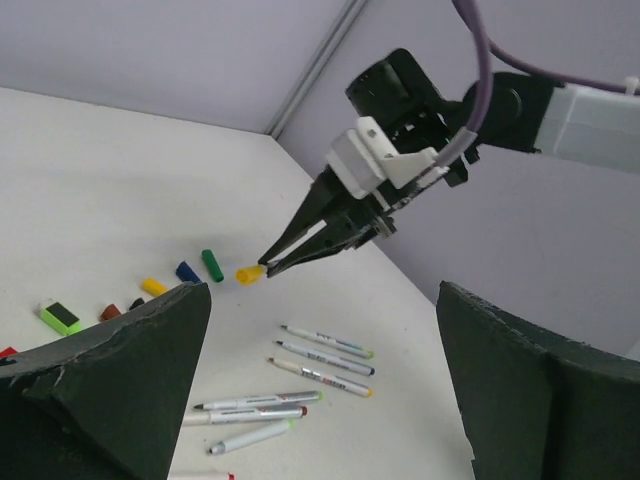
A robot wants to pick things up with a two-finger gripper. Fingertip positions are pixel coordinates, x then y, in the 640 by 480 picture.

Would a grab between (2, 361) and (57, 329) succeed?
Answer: No

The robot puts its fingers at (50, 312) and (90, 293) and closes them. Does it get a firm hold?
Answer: No

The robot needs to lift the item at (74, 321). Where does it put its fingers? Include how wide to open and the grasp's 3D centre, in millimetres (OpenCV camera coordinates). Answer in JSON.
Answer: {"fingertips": [[32, 330], [76, 307]], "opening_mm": 36, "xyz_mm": [-203, 57, 298]}

